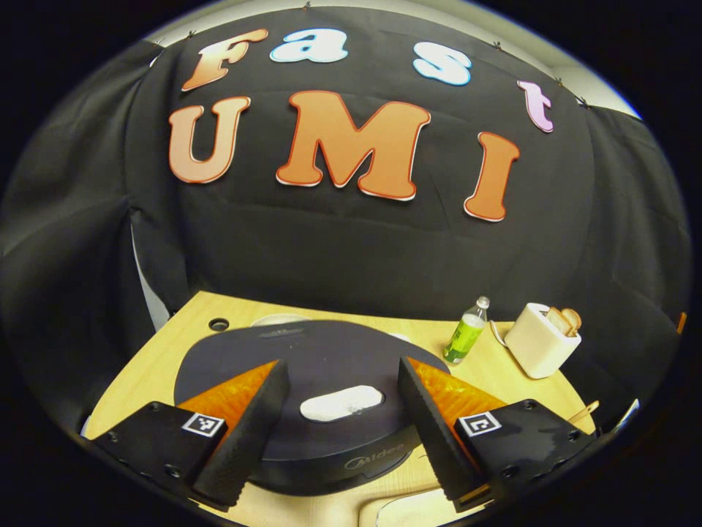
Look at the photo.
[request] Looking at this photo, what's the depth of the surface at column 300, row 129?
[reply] 51.2 centimeters
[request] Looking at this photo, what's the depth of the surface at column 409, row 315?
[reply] 77.4 centimeters
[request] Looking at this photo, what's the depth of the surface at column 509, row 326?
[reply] 73.3 centimeters
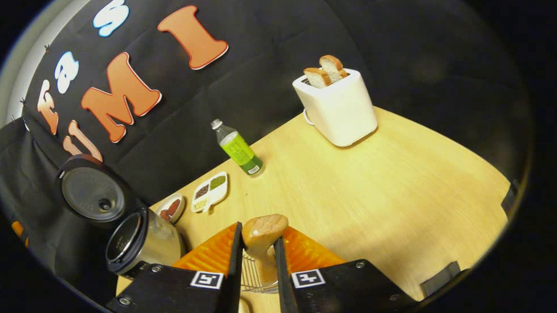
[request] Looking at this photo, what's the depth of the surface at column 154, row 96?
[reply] 56.0 centimeters
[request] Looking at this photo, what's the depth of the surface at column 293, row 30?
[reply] 55.8 centimeters
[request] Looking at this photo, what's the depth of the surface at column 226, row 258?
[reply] 9.4 centimeters
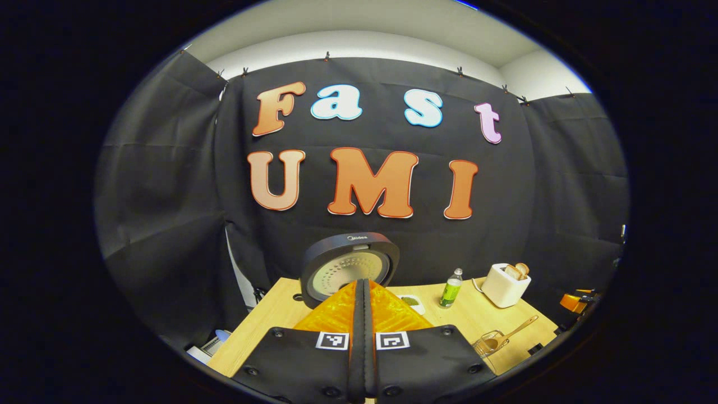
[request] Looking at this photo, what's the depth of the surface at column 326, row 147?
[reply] 75.0 centimeters
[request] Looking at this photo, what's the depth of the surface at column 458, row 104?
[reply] 69.7 centimeters
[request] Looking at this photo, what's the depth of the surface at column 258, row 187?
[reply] 81.1 centimeters
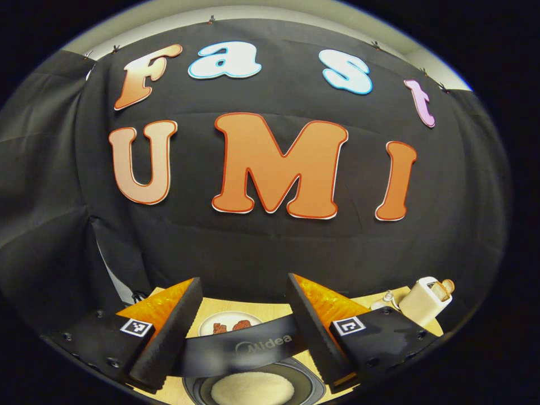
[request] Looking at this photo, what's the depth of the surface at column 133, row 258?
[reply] 69.7 centimeters
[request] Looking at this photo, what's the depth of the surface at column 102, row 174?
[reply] 52.0 centimeters
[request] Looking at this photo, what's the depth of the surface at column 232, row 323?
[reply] 45.4 centimeters
